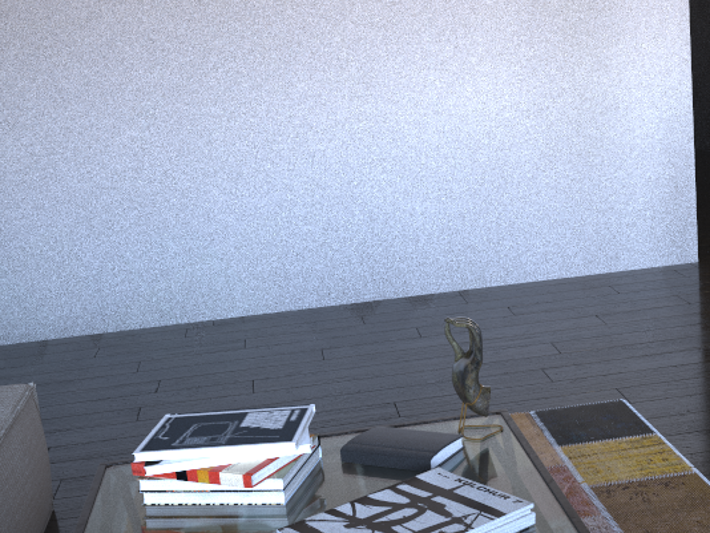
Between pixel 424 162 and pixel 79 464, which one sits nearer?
pixel 79 464

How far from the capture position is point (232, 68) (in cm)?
487

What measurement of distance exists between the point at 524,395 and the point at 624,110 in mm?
1902

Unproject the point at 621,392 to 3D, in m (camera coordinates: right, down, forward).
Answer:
(0.81, 0.38, 3.51)

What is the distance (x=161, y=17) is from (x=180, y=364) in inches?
56.1

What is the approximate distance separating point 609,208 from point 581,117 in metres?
0.41

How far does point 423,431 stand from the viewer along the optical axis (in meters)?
2.08

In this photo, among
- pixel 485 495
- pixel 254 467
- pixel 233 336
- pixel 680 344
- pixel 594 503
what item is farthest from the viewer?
pixel 233 336

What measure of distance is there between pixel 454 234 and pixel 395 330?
699 mm

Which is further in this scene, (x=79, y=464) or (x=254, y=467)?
(x=79, y=464)

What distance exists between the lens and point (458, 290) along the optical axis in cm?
512

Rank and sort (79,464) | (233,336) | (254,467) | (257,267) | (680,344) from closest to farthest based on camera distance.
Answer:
(254,467), (79,464), (680,344), (233,336), (257,267)

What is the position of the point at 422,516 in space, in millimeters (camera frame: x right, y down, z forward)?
(97, 362, 1693)

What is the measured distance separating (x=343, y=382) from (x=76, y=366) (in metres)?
1.17

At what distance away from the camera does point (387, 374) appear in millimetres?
3978

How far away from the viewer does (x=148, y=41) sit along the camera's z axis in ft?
15.8

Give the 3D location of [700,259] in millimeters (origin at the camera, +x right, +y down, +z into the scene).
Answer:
(1553, -31, 5223)

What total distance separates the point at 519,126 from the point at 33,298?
215 centimetres

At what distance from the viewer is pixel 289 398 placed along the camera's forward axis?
3831 mm

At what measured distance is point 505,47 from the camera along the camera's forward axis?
16.2ft

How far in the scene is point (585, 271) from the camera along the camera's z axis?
16.9 ft

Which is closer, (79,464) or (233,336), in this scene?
(79,464)

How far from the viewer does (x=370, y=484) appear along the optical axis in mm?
1924
